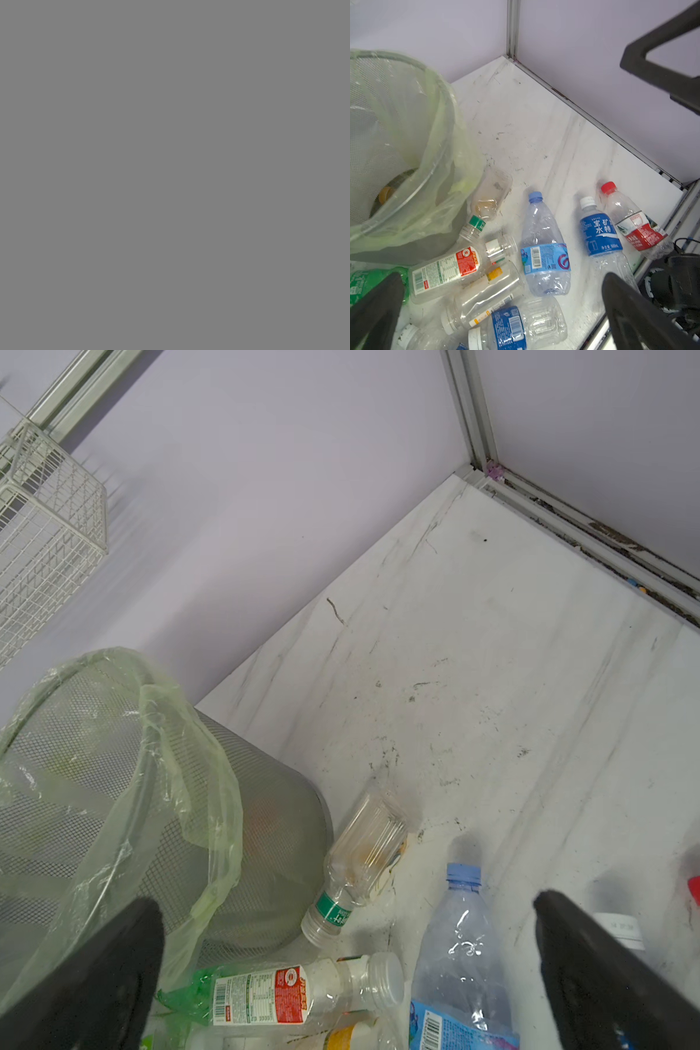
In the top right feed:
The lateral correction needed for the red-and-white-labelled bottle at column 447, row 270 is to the left.
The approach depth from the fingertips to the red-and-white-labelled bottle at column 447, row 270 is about 182 mm.
